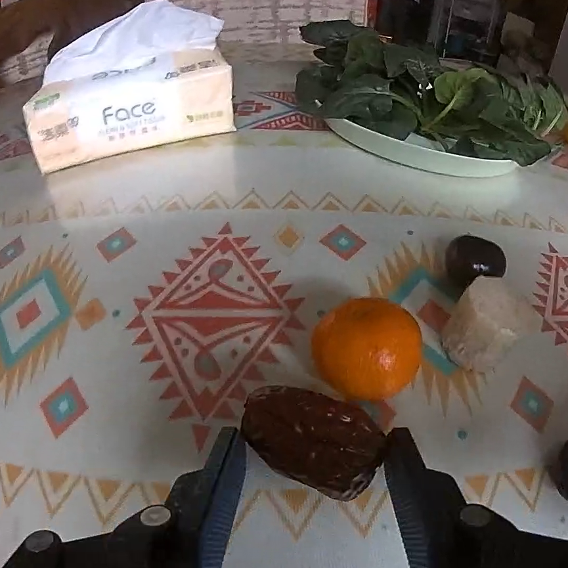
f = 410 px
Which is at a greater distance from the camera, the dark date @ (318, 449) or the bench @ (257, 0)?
The bench
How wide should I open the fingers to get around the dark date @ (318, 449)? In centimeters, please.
Around 2.6 cm
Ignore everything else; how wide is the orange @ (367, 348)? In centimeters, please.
Around 3.4 cm
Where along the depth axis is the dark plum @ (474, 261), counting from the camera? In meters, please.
Around 0.163 m
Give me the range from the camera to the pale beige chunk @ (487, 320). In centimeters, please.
Around 13.0 cm
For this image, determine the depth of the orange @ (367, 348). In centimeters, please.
Around 12.2 cm
